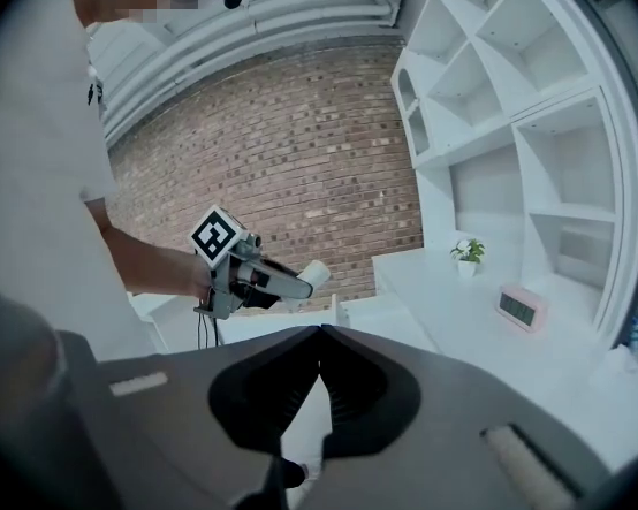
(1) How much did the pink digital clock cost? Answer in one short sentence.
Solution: I can't tell what the clock cost from the photo.
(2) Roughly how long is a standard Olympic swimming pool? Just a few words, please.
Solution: About 50 metres
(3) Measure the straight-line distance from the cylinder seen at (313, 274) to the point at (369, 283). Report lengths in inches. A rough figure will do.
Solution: Approximately 42 inches.
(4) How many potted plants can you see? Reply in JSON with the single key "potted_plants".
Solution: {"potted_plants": 1}
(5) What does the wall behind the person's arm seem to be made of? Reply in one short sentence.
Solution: It seems to be made of brick.
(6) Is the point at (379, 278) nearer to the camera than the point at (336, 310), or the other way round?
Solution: The nearer one is the point at (336, 310).
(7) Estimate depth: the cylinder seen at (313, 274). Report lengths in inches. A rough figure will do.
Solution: It's 10 inches away.
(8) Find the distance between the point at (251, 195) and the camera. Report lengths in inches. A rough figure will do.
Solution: 46 inches.
